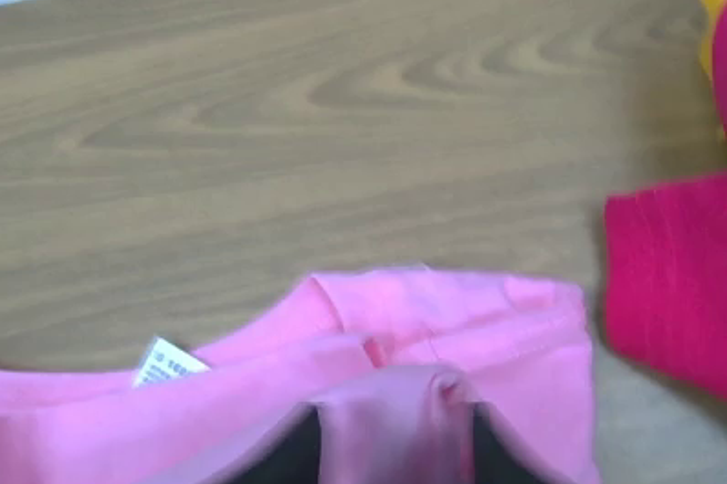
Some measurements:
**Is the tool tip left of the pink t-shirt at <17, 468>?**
Nope

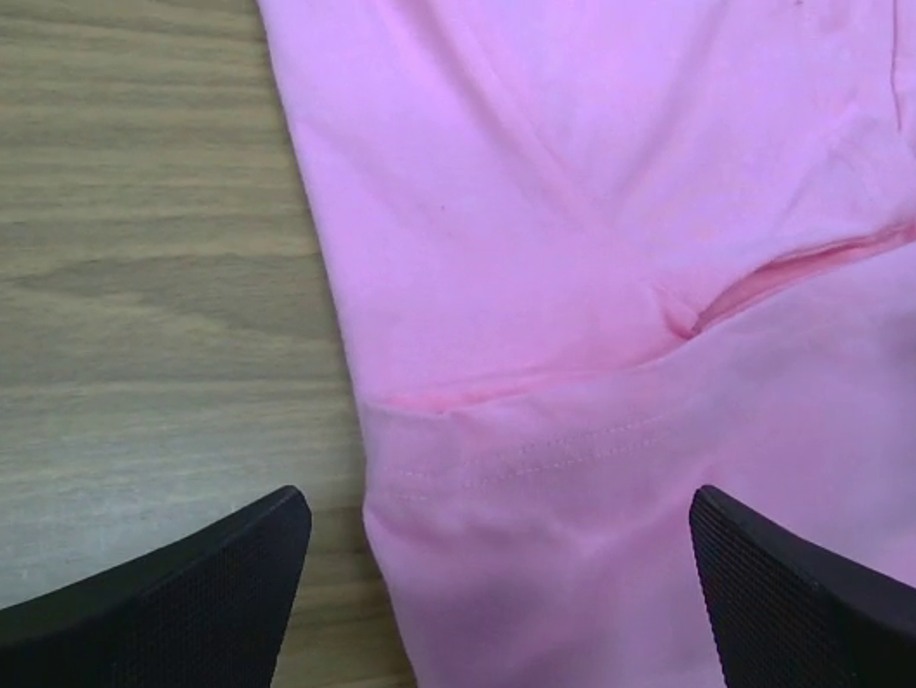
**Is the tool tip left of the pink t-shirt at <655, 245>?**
Yep

